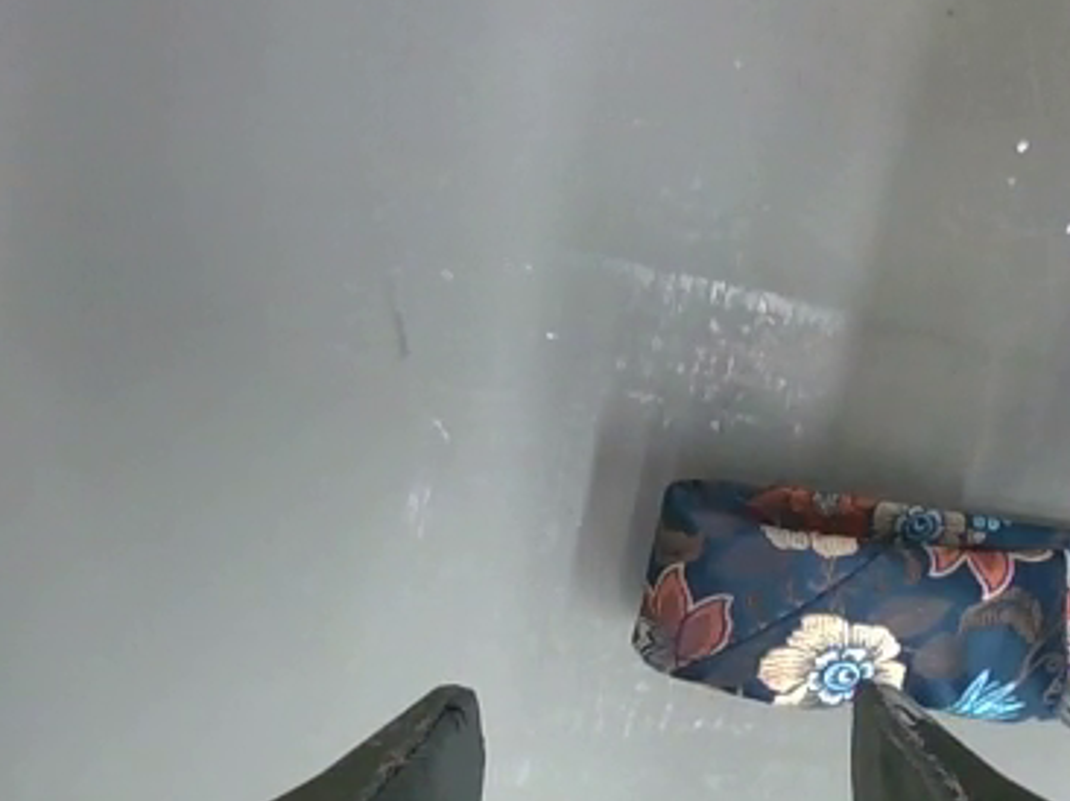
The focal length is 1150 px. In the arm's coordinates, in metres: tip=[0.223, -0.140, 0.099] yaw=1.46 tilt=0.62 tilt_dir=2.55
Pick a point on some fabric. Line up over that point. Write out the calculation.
Fabric: pixel (793, 597)
Where the gripper would land: (528, 525)
Error right in the picture ~ 0.039 m
Error up in the picture ~ -0.005 m
Picture right, in the arm's axes = (cos(yaw), sin(yaw)) = (cos(1.46), sin(1.46)) = (0.111, 0.994)
Picture up, in the arm's axes = (-sin(yaw), cos(yaw)) = (-0.994, 0.111)
Move = error right * picture right + error up * picture up = 0.039 * (0.111, 0.994) + (-0.005) * (-0.994, 0.111) = (0.009, 0.038) m
New position = tip + move = (0.223, -0.140) + (0.009, 0.038) = (0.232, -0.102) m
Distance to move = sqrt(0.009**2 + 0.038**2) = 0.039 m
Lined up already (within 0.02 m)? 0.039 >= 0.02, so no
